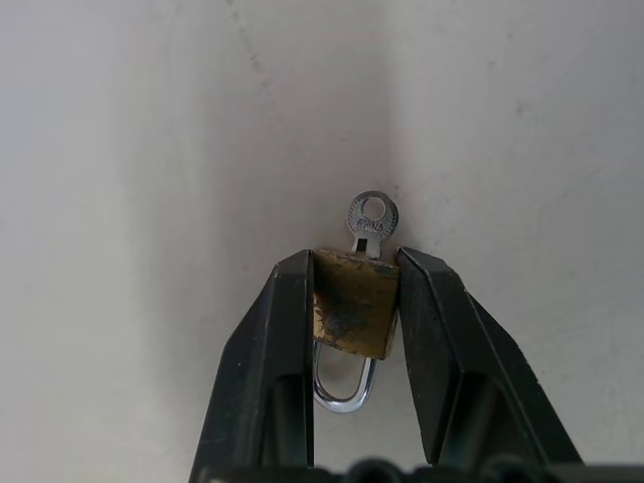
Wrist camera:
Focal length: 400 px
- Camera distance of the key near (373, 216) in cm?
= 9.9
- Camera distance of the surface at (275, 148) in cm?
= 10.1
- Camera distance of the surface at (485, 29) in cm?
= 9.1
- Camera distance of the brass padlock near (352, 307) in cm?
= 9.9
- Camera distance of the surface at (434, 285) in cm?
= 8.0
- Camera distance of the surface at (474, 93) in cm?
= 9.3
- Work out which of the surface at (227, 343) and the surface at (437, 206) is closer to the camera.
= surface at (227, 343)
